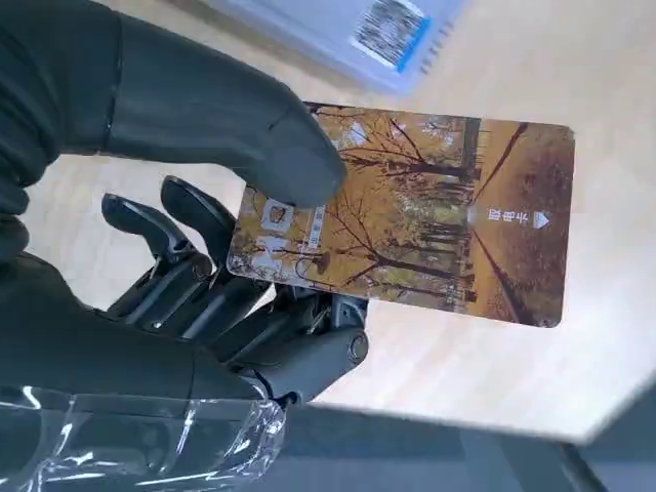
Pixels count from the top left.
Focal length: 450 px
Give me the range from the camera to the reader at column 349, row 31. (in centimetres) 16.0 cm
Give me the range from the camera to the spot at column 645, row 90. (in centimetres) 24.3 cm
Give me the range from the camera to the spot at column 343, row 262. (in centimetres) 12.0 cm
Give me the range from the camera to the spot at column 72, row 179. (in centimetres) 19.5 cm
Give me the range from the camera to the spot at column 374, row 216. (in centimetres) 12.0 cm
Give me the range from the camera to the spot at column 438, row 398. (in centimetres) 35.1 cm
